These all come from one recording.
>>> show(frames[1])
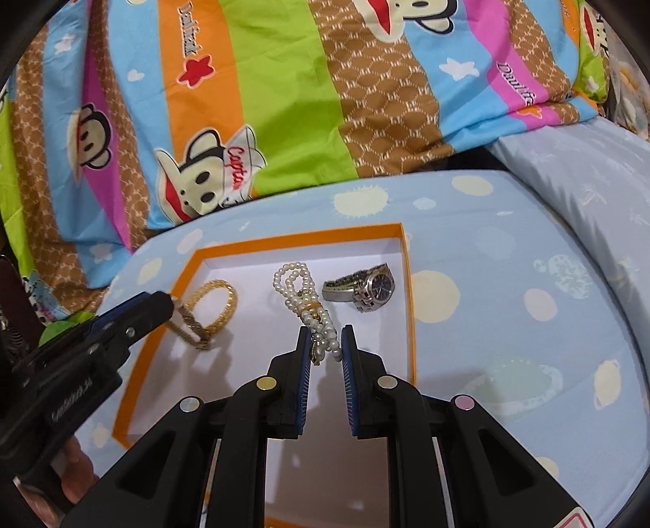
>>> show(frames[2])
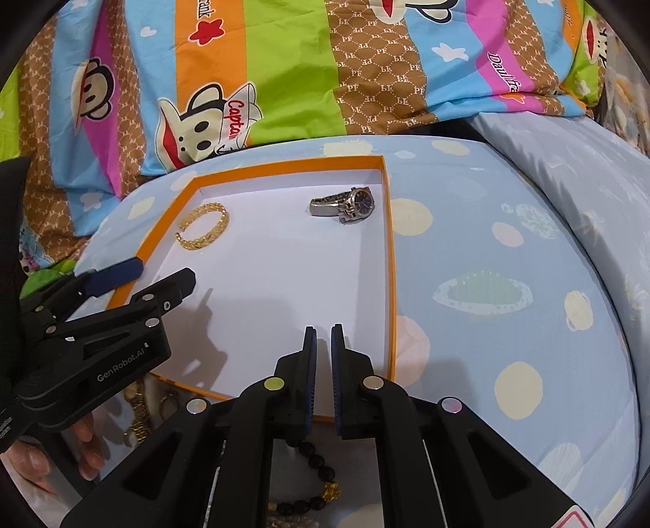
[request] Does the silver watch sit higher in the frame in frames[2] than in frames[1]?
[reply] Yes
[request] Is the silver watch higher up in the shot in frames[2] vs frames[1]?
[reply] Yes
